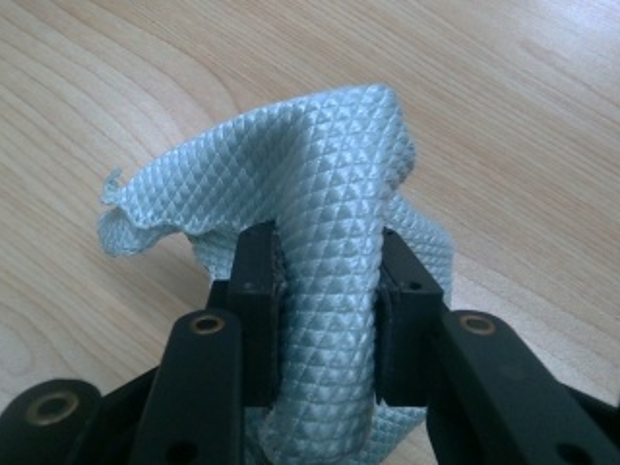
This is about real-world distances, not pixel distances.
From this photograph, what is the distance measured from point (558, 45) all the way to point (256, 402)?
204 mm

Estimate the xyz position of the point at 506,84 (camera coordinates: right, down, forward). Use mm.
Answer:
(84, -64, 186)

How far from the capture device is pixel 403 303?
0.074 m

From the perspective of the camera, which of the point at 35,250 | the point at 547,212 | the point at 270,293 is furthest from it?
the point at 547,212

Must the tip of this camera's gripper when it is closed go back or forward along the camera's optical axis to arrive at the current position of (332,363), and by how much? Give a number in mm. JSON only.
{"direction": "back", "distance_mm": 37}

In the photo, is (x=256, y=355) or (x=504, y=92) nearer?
(x=256, y=355)

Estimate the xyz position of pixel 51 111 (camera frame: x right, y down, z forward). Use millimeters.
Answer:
(-108, -51, 167)

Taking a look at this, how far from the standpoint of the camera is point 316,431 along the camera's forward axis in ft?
0.245

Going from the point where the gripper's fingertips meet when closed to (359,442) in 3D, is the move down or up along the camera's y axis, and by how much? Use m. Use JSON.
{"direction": "down", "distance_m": 0.032}

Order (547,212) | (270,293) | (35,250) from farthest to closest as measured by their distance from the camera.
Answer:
1. (547,212)
2. (35,250)
3. (270,293)

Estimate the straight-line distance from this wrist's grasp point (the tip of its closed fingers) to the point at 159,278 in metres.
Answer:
0.066

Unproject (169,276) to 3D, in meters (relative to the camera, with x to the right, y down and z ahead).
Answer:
(-0.051, 0.016, 0.149)

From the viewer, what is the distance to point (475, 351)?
0.064m

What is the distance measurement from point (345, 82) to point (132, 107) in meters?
0.090

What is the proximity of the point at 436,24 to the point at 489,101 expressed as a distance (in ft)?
0.146

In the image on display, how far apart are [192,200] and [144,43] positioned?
11.8 cm

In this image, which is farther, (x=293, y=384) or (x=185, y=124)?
(x=185, y=124)

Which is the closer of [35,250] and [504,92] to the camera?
[35,250]

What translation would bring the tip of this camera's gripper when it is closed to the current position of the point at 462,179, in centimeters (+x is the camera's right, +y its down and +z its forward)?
(5.9, -2.7, 5.7)

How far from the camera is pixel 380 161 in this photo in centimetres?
8.3

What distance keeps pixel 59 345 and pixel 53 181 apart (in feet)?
0.209

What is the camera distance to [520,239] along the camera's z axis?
164 millimetres

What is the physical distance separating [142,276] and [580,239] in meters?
0.164

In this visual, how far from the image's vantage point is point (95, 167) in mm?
160

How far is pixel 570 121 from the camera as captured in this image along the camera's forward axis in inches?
7.17

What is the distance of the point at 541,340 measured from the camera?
0.153 meters

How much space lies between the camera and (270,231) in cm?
9.2
